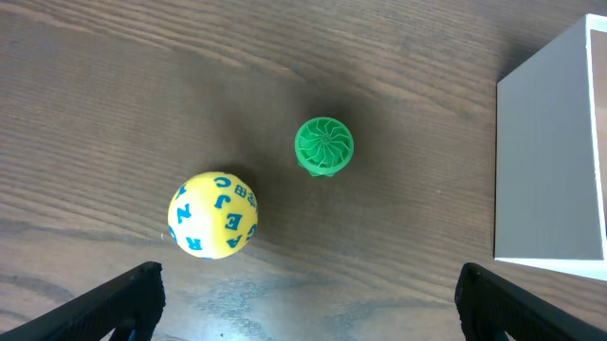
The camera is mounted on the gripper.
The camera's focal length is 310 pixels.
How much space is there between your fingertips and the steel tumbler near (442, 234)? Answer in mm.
no steel tumbler in this image
